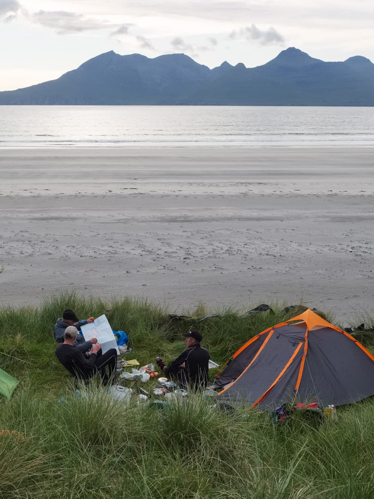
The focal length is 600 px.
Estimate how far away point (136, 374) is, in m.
8.289
